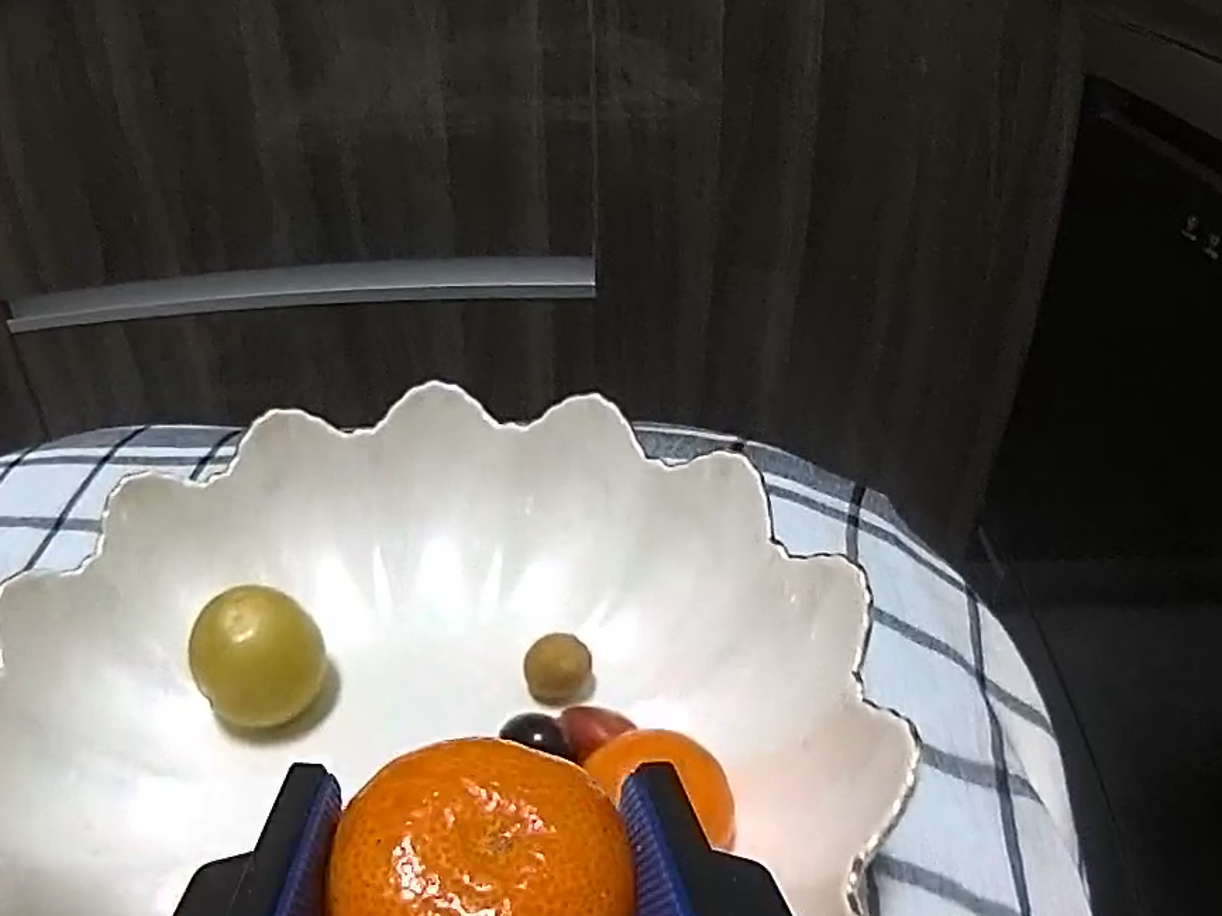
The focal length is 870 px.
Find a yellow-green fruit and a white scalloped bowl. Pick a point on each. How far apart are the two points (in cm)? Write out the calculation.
Yellow-green fruit: pixel (257, 654), depth ~ 27.4 cm
White scalloped bowl: pixel (73, 791), depth ~ 25.8 cm
Difference across the image ~ 7.7 cm
Depth difference = 27.4 - 25.8 = 1.6 cm
Straight-line distance = sqrt(difference across the image**2 + depth difference**2) = sqrt(7.7**2 + 1.6**2) = 7.9 cm
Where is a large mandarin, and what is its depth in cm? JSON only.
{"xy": [481, 906], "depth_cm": 9.2}
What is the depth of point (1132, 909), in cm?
46.9
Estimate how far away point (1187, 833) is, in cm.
42.4
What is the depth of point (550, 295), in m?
0.716
